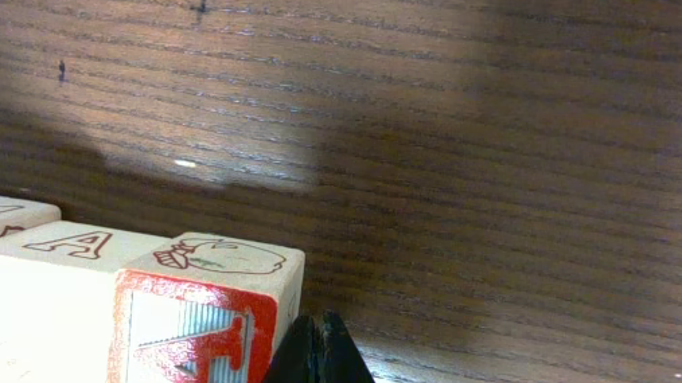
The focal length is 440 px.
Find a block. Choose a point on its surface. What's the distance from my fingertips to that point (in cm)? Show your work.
Where the fingertips would meet: at (307, 350), depth ≈ 9.5 cm
Block: at (209, 292), depth ≈ 7.3 cm
Forward = object depth - fingertip depth = 7.3 - 9.5 = -2.2 cm
Right of the fingertips ≈ -1.6 cm
Down from the fingertips ≈ -1.8 cm
Distance = √(forward² + right² + down²) = √((-2.2)² + (-1.6)² + (-1.8)²) = 3.3 cm
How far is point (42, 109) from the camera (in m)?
0.107
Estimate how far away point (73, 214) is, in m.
0.109
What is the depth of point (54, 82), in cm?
10.5
